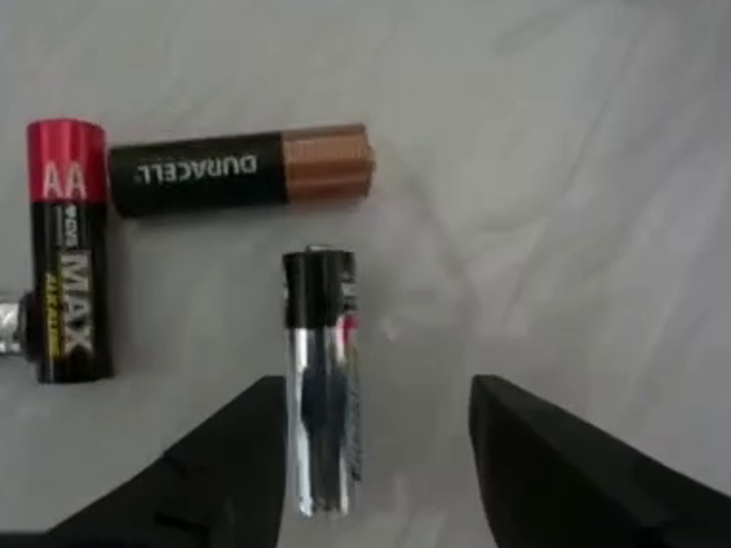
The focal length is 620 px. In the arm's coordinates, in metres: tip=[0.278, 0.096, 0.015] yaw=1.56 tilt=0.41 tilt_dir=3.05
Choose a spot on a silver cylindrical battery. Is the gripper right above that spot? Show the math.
Silver cylindrical battery: at (319, 270)
Where the gripper would land: (371, 400)
Gap right in the image ~ -0.009 m
Gap up in the image ~ 0.024 m
Image right, in the arm's axes = (cos(yaw), sin(yaw)) = (cos(1.56), sin(1.56)) = (0.011, 1.000)
Image up, in the arm's axes = (-sin(yaw), cos(yaw)) = (-1.000, 0.011)
Move = gap right * image right + gap up * image up = -0.009 * (0.011, 1.000) + 0.024 * (-1.000, 0.011) = (-0.024, -0.009) m
New position = tip + move = (0.278, 0.096) + (-0.024, -0.009) = (0.254, 0.087) m
Length of the move = sqrt((-0.024)**2 + (-0.009)**2) = 0.026 m
Lined up (within 0.02 m)? 0.026 >= 0.02, so no
